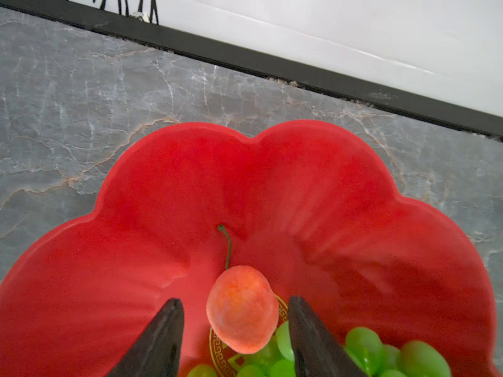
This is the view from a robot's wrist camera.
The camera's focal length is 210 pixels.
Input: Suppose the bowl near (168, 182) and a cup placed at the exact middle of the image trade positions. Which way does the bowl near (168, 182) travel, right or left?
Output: right
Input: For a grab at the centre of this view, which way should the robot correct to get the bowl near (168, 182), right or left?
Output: left
